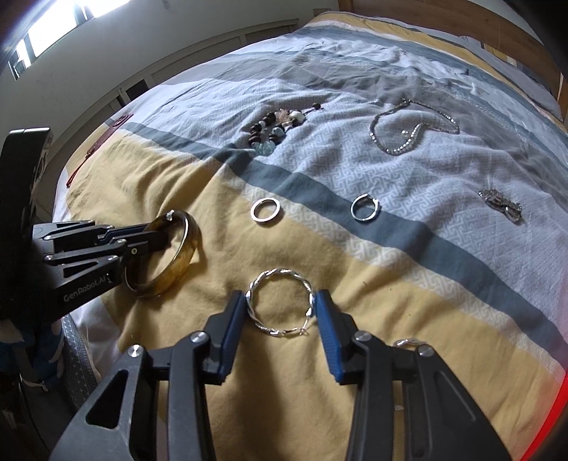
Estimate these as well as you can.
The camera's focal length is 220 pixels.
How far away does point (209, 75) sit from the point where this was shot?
Roughly 401 millimeters.
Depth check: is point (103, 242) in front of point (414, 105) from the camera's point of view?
yes
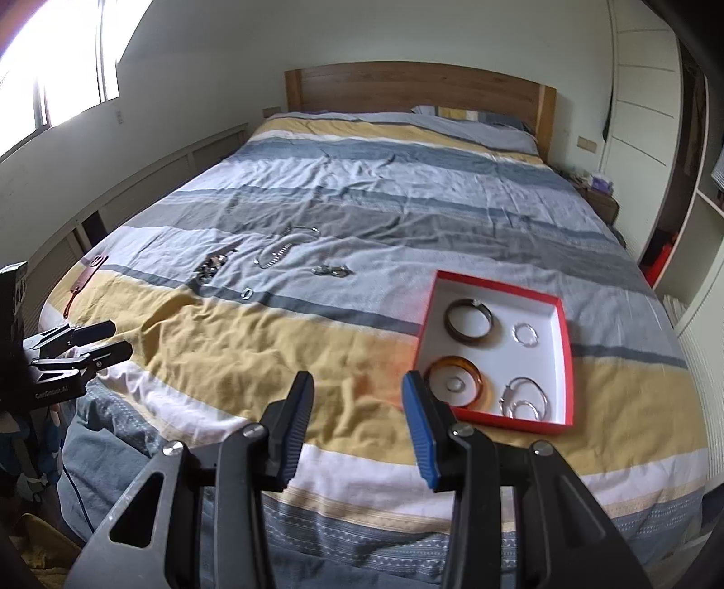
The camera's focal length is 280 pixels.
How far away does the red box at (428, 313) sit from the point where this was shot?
Roughly 357 millimeters.
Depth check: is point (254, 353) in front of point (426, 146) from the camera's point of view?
yes
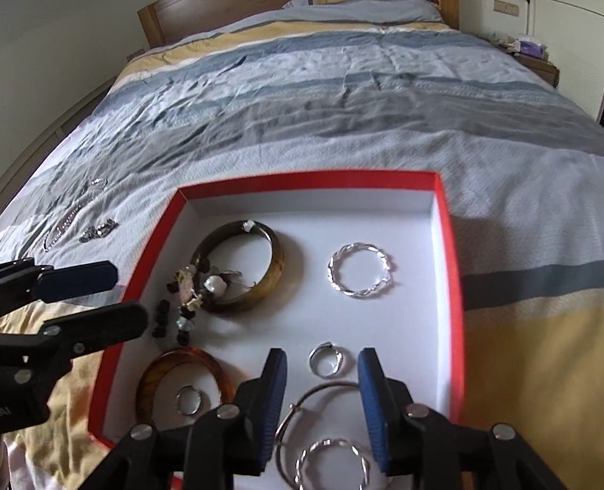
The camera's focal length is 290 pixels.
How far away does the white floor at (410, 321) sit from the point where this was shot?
Roughly 157 millimeters.
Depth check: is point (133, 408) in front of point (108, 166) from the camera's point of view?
yes
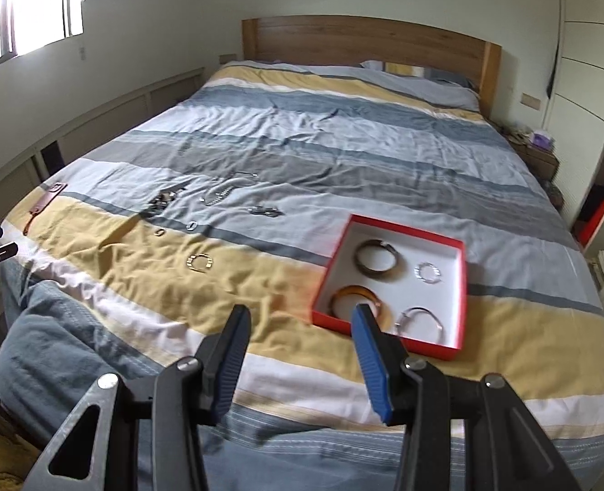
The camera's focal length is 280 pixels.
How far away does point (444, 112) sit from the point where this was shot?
Roughly 1191 millimeters.
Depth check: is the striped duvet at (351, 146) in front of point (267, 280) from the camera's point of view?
no
